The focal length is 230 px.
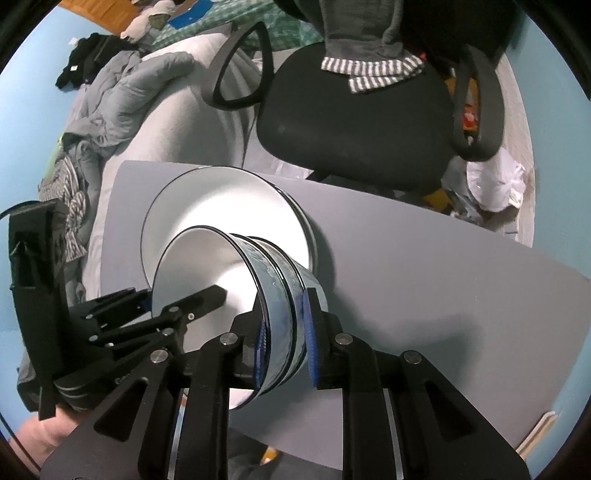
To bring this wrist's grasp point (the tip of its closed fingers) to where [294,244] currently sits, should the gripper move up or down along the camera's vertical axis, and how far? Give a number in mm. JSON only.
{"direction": "up", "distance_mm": 32}

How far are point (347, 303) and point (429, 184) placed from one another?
336mm

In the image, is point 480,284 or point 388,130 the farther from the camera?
point 388,130

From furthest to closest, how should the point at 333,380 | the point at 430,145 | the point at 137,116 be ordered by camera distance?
the point at 137,116 → the point at 430,145 → the point at 333,380

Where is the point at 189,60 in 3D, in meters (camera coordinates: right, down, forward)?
(-0.349, -0.638, 0.569)

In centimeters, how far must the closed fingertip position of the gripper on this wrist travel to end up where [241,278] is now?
5.6

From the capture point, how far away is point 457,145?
1.033ft

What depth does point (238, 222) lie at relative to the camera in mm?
197

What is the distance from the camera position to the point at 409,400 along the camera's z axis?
0.047 m

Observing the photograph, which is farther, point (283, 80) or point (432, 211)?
point (283, 80)

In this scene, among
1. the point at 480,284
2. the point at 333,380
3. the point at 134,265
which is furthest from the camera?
the point at 134,265

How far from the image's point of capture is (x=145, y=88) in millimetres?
559

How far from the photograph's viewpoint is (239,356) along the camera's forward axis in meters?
0.071

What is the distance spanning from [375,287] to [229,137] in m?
0.925

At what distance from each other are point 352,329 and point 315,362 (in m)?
0.161

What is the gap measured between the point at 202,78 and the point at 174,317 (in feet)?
2.966

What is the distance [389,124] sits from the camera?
39.7 cm

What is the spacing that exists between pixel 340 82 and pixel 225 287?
0.510 metres

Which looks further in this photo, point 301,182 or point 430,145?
point 430,145

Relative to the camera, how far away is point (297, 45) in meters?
0.905

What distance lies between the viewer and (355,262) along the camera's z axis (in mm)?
212

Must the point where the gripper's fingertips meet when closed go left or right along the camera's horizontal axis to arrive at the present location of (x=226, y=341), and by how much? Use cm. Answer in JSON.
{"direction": "left", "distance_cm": 2.3}

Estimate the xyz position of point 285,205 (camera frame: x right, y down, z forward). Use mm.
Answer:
(-1, -25, 173)

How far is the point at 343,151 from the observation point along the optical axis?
1.421 ft

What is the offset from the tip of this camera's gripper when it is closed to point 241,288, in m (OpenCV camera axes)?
(-0.037, 0.001, 0.040)

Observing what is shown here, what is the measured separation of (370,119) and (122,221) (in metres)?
0.536

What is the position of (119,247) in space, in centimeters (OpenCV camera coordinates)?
(-31.7, 1.7, 34.4)
